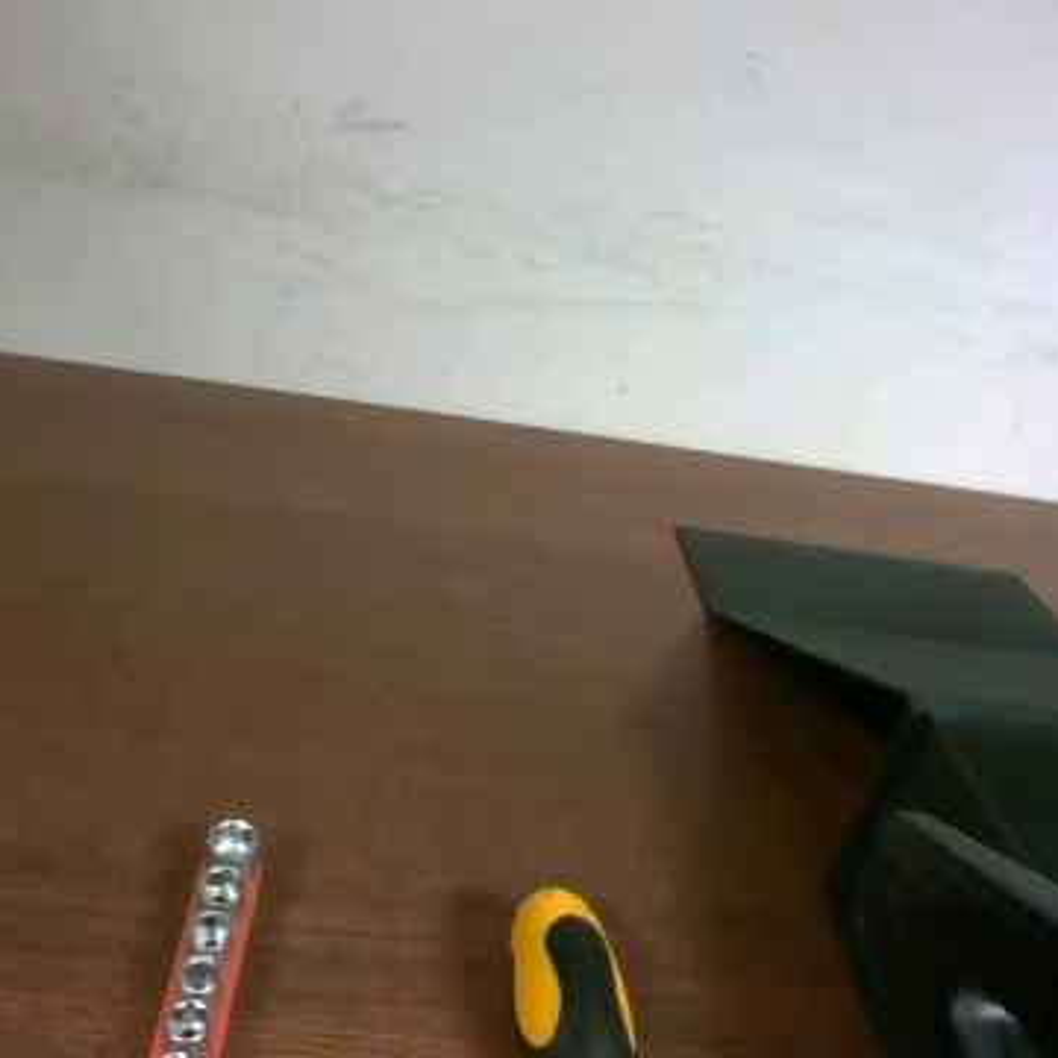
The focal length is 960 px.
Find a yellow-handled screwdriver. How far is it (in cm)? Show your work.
Pixel: (571, 985)
Edge pixels: (517, 976), (619, 970)
Span in pixels = √((619 - 517)² + (976 - 970)²) = 102 px
Actual span ≈ 2.7 cm
Distance from the camera = focal length · actual span / span in pixels = 960 · 2.7 / 102 = 25.4 cm
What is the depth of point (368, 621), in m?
0.419
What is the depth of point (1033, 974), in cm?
7.1
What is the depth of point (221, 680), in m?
0.371
